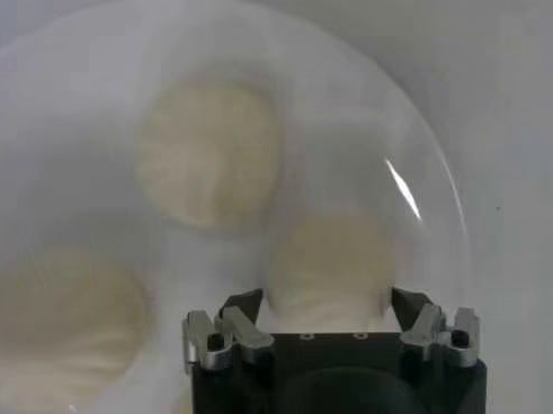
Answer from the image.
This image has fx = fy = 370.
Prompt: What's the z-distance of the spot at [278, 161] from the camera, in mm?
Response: 226 mm

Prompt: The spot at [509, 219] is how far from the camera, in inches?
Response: 10.1 in

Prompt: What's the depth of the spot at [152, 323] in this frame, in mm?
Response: 217 mm

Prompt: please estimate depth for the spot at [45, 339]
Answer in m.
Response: 0.190 m

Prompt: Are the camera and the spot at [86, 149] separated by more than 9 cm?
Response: yep

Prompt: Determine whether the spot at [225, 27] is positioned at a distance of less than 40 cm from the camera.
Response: yep

